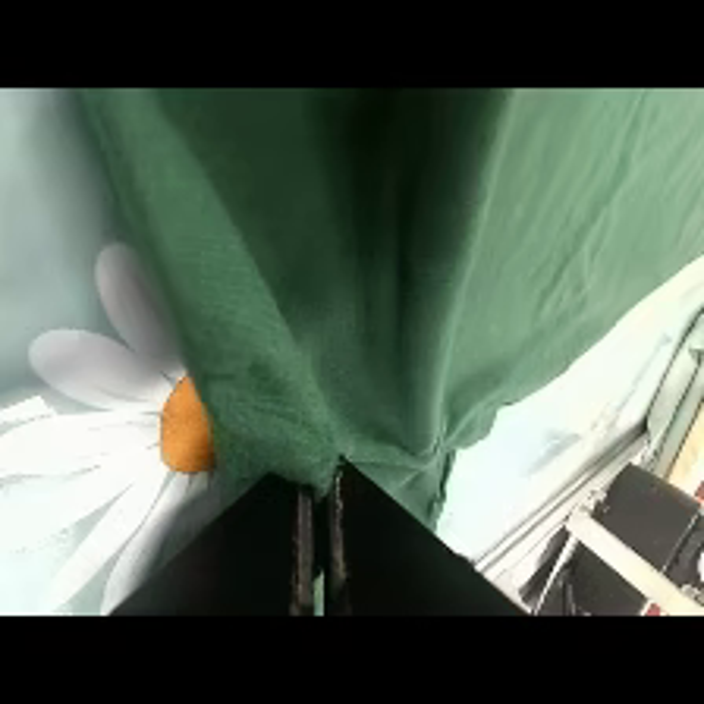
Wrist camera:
Operator: distance camera the point at x=649, y=561
Give it in m.
Robot: 0.662
Operator: From the camera, how far is the point at x=642, y=495? Give it in m.
Robot: 0.688
Operator: Is it the point at x=542, y=532 or the point at x=630, y=460 that's closer to the camera?
Robot: point at x=542, y=532
Operator: Is the point at x=655, y=510 or is the point at x=108, y=482 the farther one from the camera?
Robot: point at x=655, y=510
Operator: Please compute the straight-line distance between the point at x=642, y=495 and the point at x=312, y=158. Give it in m.
Robot: 0.617
Operator: Let me know the depth of the point at x=312, y=158. Give it in m.
Robot: 0.169
